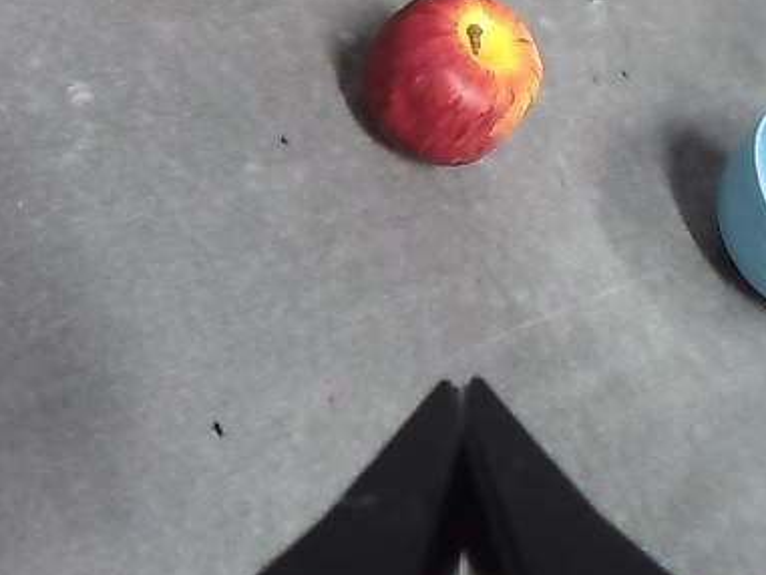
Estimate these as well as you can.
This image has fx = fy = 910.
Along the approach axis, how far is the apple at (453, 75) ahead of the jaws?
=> 25.7 cm
